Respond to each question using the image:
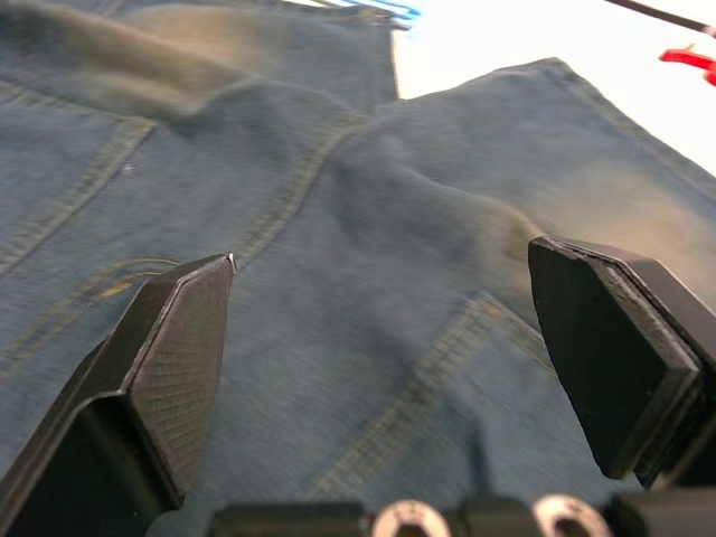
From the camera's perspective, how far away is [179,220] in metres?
0.188

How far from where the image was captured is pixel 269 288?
0.171 meters

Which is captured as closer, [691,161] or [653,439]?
[653,439]

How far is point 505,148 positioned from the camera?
0.259 meters

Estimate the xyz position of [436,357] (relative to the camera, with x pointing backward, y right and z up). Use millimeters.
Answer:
(-162, 31, -35)

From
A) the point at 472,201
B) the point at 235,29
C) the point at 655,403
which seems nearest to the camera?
the point at 655,403

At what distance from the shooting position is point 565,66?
0.311 meters

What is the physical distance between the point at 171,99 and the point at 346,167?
10.9 cm

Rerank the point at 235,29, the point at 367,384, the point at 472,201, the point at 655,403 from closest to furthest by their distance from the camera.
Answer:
the point at 655,403, the point at 367,384, the point at 472,201, the point at 235,29

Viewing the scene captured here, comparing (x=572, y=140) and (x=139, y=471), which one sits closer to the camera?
(x=139, y=471)

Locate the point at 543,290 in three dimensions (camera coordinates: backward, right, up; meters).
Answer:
(-0.095, 0.042, -0.006)

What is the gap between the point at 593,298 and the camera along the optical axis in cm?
7.3

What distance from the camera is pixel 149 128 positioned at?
8.96 inches

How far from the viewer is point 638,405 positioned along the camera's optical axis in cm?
6.3

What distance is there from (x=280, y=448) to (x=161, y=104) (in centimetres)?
19.6

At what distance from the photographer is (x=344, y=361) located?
0.157 meters

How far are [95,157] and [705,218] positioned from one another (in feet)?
1.083

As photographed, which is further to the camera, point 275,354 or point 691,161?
point 691,161

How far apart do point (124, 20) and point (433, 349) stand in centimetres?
29.3

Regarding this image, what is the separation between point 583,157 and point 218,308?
0.255 m

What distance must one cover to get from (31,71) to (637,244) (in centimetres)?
34.5

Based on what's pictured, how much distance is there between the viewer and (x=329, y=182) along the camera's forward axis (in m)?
0.211

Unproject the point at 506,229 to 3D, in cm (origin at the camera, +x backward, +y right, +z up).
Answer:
(-21.1, 7.4, 1.6)
